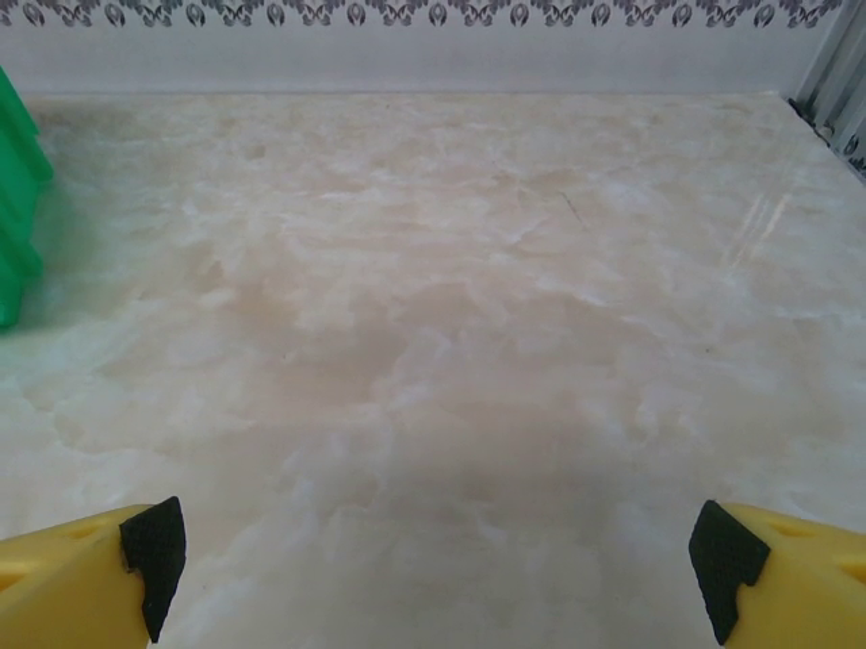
* **the green container at [34, 175] left/right of gripper:** Left
* **depth to the green container at [34, 175]:** 303 mm
